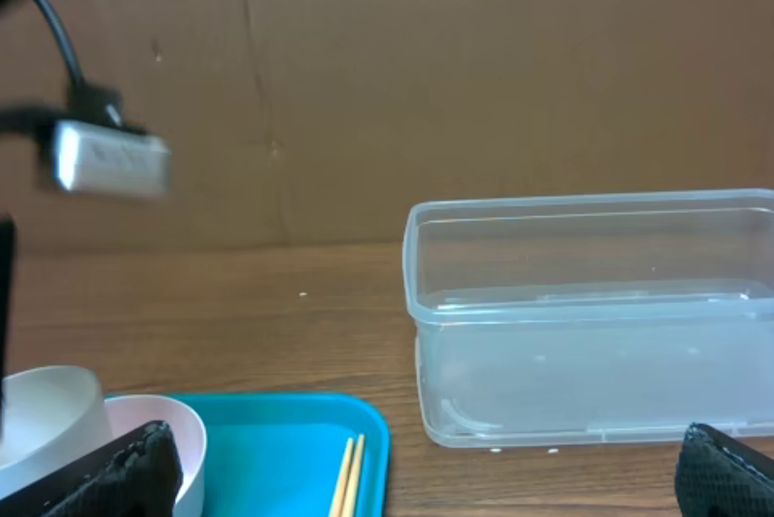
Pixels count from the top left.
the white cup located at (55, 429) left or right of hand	left
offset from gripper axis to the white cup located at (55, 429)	left by 17 centimetres / down by 10 centimetres
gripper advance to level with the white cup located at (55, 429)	12 centimetres
